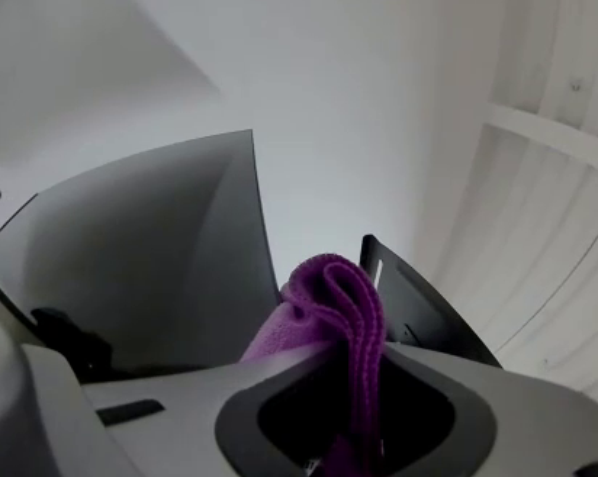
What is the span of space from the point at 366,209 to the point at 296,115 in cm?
51.0

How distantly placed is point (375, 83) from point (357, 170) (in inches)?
13.15

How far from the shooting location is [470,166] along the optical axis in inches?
36.44

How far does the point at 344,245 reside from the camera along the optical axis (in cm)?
105.3

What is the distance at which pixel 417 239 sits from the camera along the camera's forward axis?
1185 millimetres

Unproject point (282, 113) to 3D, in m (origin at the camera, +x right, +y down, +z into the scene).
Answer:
(-0.067, -0.385, 0.639)

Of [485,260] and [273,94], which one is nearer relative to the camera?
[273,94]

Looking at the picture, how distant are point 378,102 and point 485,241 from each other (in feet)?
3.82

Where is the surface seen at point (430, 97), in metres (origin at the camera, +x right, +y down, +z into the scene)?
(0.499, -0.577, 0.669)

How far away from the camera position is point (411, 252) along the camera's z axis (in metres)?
1.24

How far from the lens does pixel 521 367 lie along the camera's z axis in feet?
2.90

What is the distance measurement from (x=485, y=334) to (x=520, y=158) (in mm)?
1322

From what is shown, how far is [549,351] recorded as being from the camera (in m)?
0.68

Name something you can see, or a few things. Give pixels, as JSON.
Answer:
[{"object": "screen", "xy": [193, 247]}, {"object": "cloth", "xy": [334, 308]}]

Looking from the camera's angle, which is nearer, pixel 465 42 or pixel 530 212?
pixel 465 42

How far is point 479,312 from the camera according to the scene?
124.7 centimetres

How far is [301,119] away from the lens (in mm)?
662

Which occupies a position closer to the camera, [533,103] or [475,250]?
[533,103]
